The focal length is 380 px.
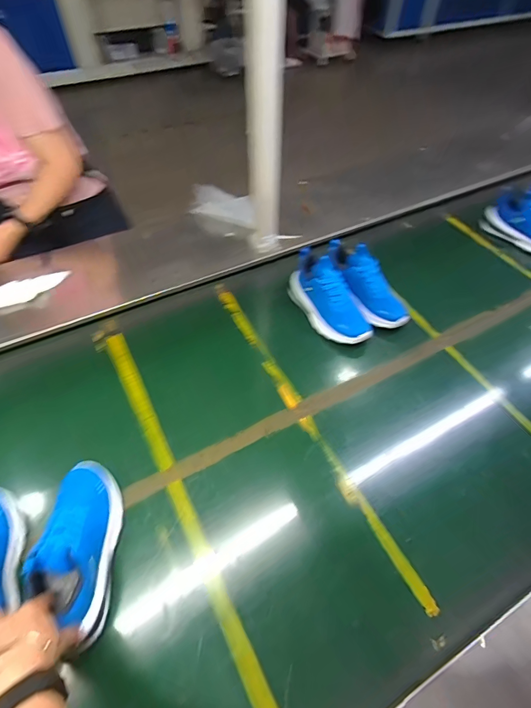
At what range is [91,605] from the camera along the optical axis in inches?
18.41

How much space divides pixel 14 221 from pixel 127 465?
2.139 ft

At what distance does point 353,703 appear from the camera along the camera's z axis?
439 millimetres

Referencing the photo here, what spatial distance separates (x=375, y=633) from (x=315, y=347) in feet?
2.196

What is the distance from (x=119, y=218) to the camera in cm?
110.6

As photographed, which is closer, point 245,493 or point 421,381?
point 245,493

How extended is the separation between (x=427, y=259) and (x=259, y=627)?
1.243 m

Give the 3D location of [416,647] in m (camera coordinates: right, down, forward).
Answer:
(0.189, 0.366, 0.473)

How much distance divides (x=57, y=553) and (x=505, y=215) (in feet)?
3.953

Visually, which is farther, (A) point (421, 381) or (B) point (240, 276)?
(B) point (240, 276)

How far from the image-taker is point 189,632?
491 millimetres

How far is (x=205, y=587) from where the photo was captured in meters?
0.520

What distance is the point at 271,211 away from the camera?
0.858 meters

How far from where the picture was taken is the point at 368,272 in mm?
784

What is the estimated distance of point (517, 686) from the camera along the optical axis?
1.424ft

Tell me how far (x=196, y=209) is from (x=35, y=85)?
403mm

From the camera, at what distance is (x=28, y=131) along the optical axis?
0.814 metres

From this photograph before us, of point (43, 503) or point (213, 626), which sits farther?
point (43, 503)

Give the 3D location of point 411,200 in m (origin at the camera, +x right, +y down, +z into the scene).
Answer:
(0.571, -0.603, 1.489)

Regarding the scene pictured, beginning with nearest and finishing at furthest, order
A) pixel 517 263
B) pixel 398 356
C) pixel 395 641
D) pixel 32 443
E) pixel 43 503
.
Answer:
pixel 395 641
pixel 43 503
pixel 32 443
pixel 398 356
pixel 517 263

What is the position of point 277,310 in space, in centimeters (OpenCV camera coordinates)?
(3.3, -12.1, 104.4)

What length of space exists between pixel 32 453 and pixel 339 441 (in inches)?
20.48

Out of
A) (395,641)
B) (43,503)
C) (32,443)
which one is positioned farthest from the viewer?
(32,443)
